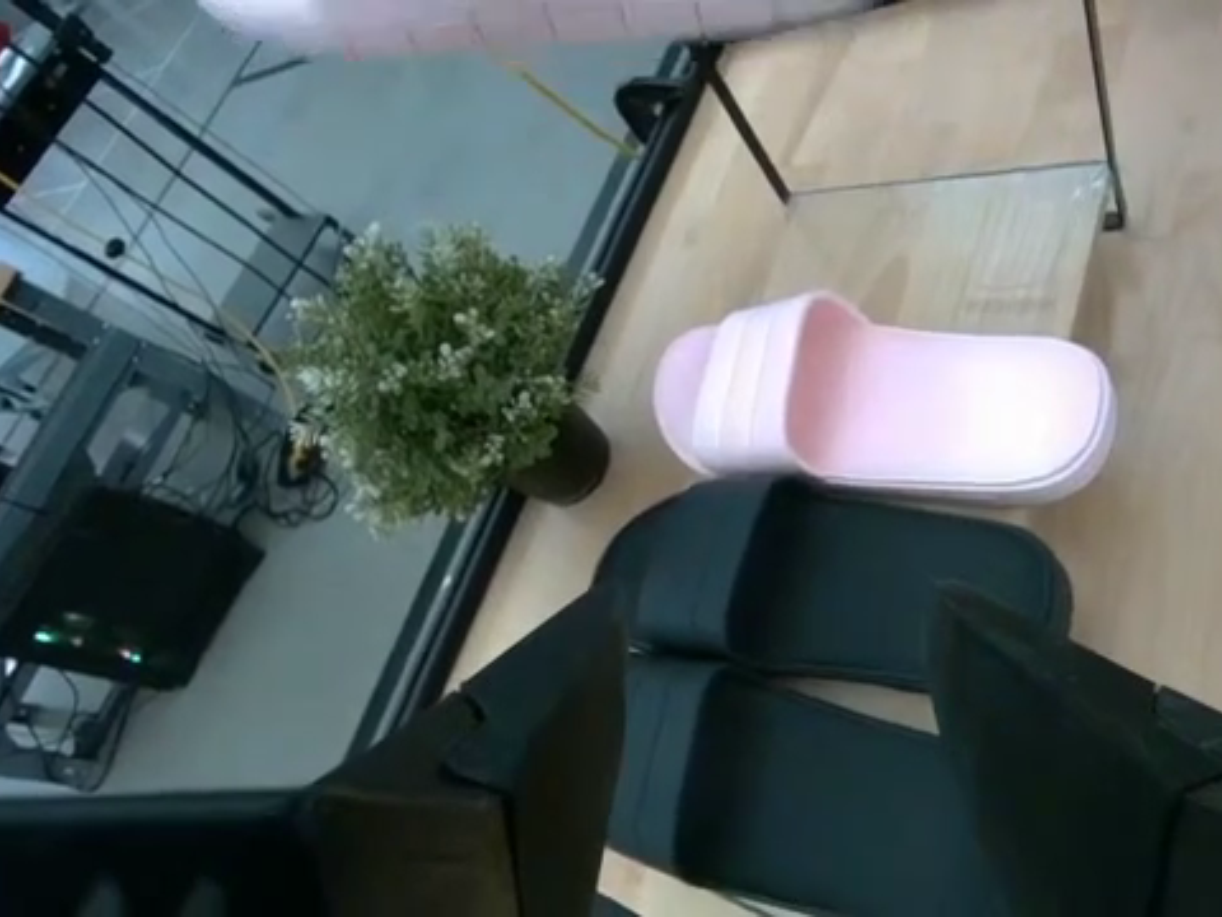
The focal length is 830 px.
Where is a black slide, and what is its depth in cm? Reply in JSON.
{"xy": [782, 574], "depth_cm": 38.6}
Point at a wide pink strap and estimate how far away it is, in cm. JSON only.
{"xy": [737, 434], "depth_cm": 41.3}
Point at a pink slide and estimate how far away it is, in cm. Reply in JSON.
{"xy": [828, 396], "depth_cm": 41.3}
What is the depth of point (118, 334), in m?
2.331
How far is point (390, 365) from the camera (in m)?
0.434
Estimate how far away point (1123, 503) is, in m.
0.396
